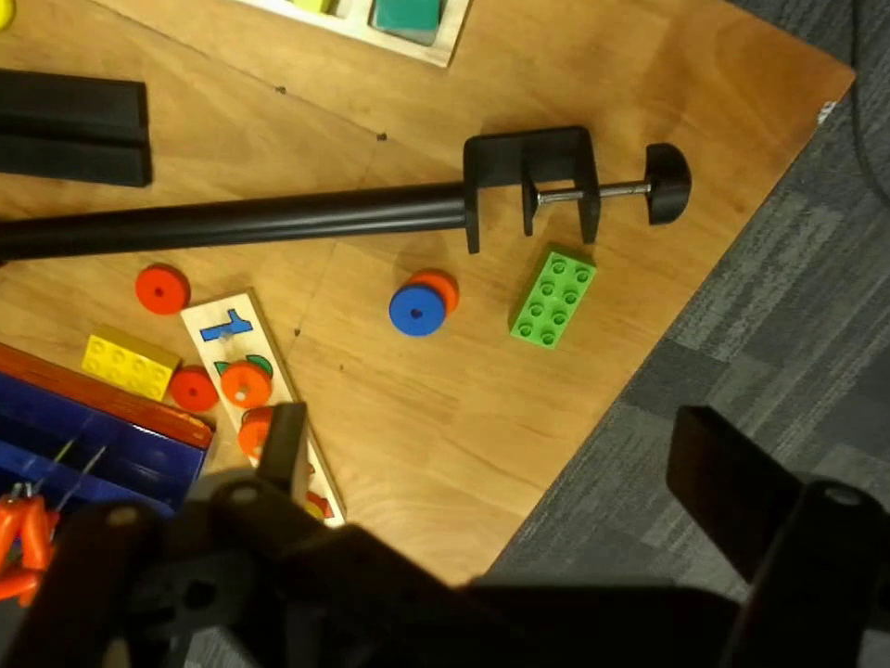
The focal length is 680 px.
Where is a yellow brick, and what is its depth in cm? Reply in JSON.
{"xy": [124, 360], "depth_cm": 49.8}
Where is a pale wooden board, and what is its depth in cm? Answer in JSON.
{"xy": [202, 316], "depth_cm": 48.2}
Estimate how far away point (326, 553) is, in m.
0.092
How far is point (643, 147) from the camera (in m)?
0.402
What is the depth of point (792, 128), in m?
0.388
